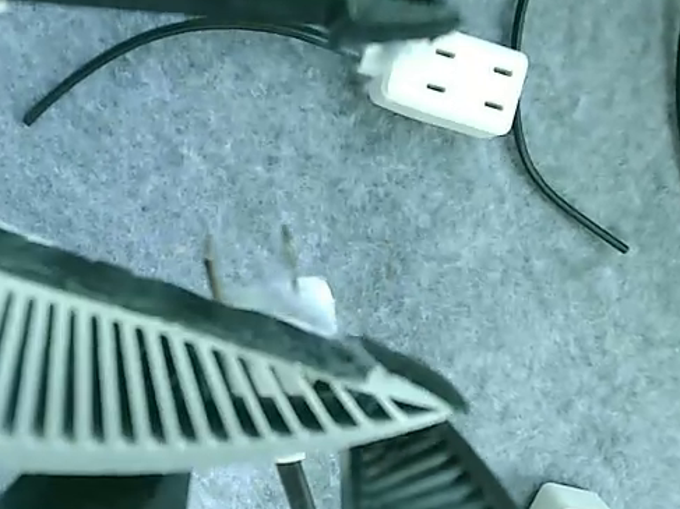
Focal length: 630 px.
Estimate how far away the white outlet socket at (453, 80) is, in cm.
22.2
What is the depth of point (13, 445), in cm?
7.1
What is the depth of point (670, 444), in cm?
28.5
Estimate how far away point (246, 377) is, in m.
0.077
